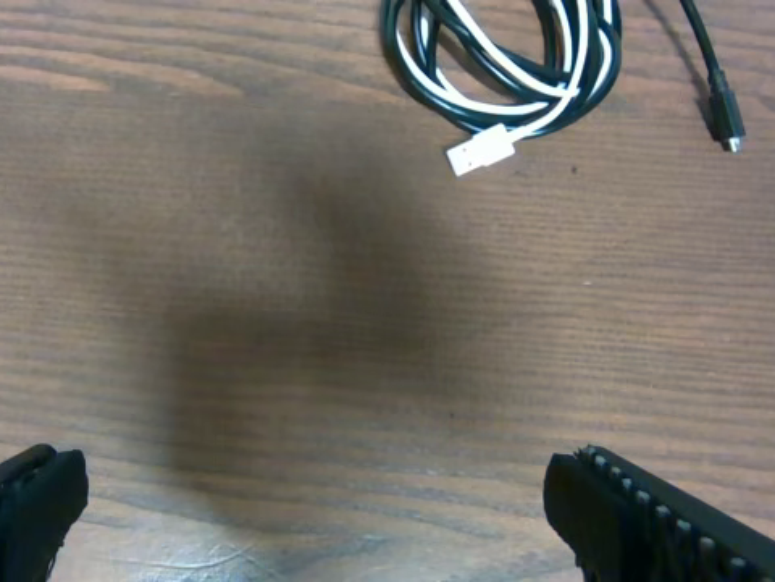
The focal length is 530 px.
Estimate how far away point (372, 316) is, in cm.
20.9
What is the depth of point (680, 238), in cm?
22.2
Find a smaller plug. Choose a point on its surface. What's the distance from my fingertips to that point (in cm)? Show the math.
Where the fingertips would meet: at (315, 477), depth ≈ 9.5 cm
Smaller plug: at (727, 122), depth ≈ 22.9 cm
Ahead = object depth - fingertip depth = 22.9 - 9.5 = 13.4 cm
Right of the fingertips ≈ 18.1 cm
Down from the fingertips ≈ -10.8 cm
Total distance = √(ahead² + right² + down²) = √(13.4² + 18.1² + (-10.8)²) = 25.0 cm
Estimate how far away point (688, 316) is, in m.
0.212
